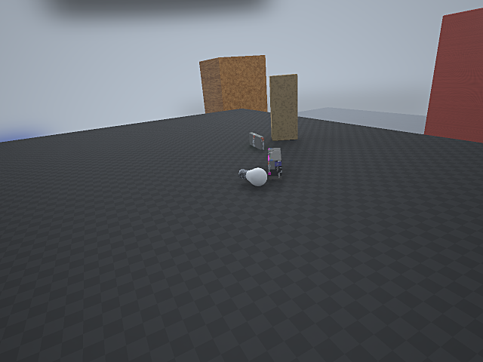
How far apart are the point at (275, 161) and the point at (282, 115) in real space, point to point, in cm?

24.8 centimetres.

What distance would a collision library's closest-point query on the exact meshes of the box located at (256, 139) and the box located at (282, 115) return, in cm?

4.7 centimetres.

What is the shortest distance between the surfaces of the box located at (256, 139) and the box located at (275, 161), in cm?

10.3 centimetres.

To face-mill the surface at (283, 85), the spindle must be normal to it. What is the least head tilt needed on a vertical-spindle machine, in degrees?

90°.

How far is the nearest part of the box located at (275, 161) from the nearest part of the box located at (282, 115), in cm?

17.5 centimetres.

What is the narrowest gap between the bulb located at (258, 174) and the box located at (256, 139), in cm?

16.9 centimetres.

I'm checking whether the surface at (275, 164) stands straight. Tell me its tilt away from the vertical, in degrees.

1°.

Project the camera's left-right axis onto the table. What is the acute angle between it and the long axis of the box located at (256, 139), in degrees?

69°.

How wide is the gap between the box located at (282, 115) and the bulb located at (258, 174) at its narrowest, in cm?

24.5 centimetres.

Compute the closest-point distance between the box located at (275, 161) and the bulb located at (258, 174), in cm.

1.1 centimetres.

